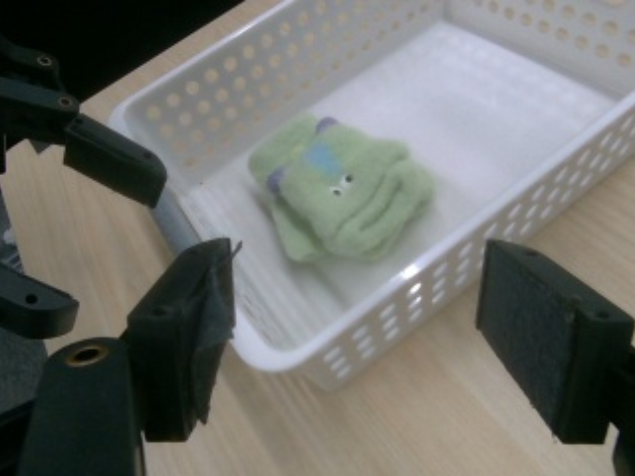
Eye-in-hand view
the cloth at column 348, row 185 width: 8 cm
depth to the white perforated basket at column 522, row 90: 30 cm
distance from camera to the cloth at column 348, row 185: 24 cm
